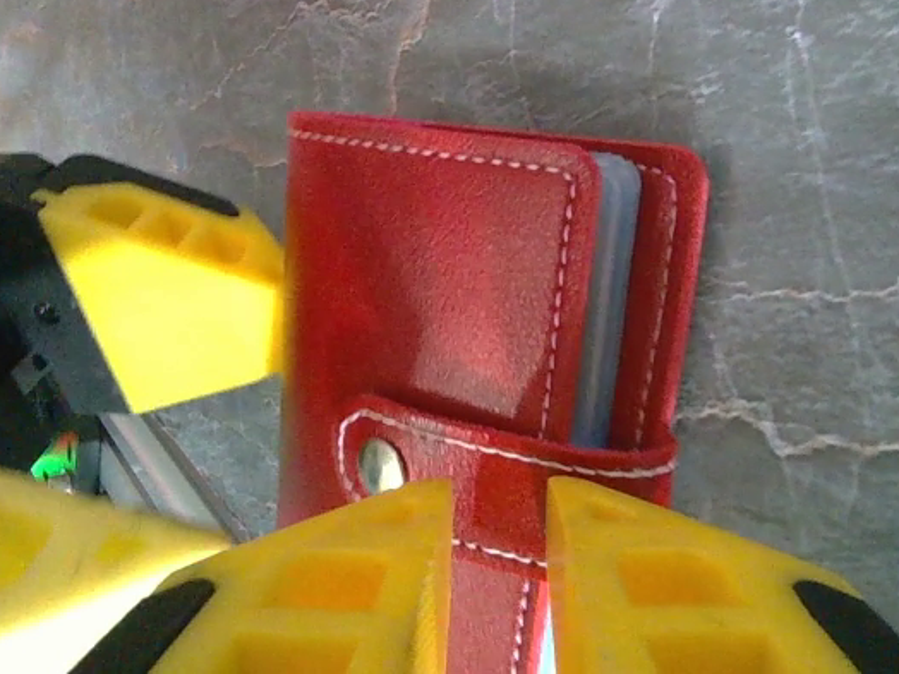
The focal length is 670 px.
The card holder at pixel x=441, y=240 sits 3.9 cm from the gripper's fingertips.
